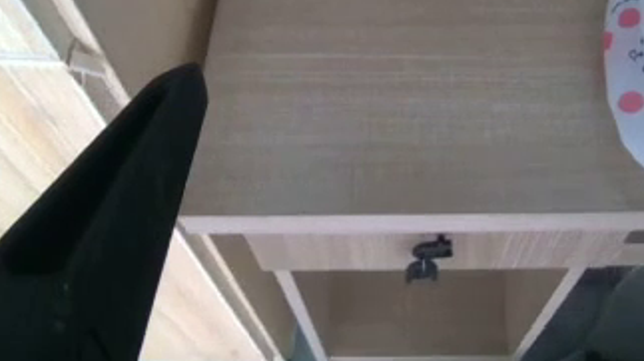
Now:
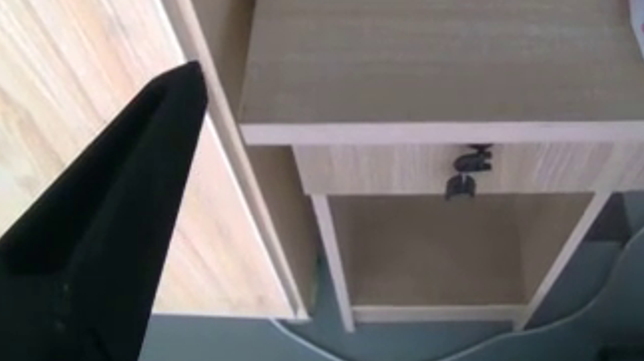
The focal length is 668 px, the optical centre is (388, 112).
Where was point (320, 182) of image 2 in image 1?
[278, 261]
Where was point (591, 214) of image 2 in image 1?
[567, 284]
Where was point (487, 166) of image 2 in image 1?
[448, 253]
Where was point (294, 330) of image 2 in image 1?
out of view
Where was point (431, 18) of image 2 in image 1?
[390, 94]
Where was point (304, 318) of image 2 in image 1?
out of view
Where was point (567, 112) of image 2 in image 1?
[532, 202]
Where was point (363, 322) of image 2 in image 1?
out of view
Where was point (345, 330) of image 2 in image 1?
out of view
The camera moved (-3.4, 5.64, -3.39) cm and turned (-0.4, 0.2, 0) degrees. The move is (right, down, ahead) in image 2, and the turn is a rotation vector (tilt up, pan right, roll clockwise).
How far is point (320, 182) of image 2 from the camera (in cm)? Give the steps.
Match in image 1: (278, 261)
Lens distortion: small
With the camera's turn undone = (278, 261) rotated by (0.4, -0.2, 0) degrees = (276, 256)
Disparity in y = 256 - 182 = 74 px
Pixels from centre = 256 - 112 = 144 px
Depth = (focal length * move down - pixels from centre * move ahead) / disparity = (668 * 5.64 - 144 * (-3.39)) / 74 = (3767.52 - (-488.16)) / 74 = 4255.68 / 74 = 57.5 cm
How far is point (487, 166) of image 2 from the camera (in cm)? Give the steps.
Match in image 1: (448, 253)
Lens distortion: small
With the camera's turn undone = (448, 253) rotated by (0.4, -0.2, 0) degrees = (446, 248)
Disparity in y = 248 - 166 = 82 px
Pixels from centre = 248 - 112 = 136 px
Depth = (focal length * move down - pixels from centre * move ahead) / disparity = (668 * 5.64 - 136 * (-3.39)) / 82 = (3767.52 - (-461.04)) / 82 = 4228.56 / 82 = 51.6 cm
